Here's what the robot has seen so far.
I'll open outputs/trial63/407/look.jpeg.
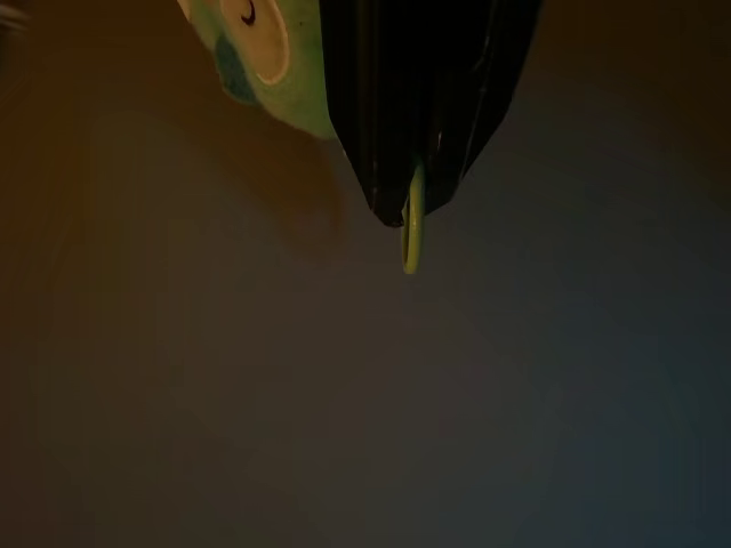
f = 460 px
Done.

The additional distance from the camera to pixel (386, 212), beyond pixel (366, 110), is 0.025 metres.
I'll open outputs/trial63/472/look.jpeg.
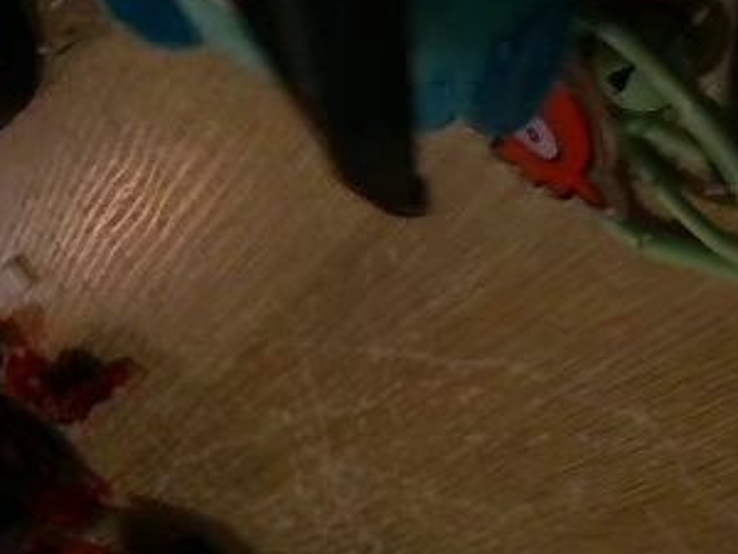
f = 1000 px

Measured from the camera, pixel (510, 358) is 0.183 metres away.
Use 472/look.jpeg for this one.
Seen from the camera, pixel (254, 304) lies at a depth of 0.225 metres.
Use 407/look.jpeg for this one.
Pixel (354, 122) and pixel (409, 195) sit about 0.021 metres from each other.
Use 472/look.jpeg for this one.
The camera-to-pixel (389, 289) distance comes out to 0.193 metres.
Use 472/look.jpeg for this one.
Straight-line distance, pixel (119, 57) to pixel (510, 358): 0.095 metres.
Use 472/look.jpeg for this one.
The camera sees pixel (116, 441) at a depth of 0.311 metres.
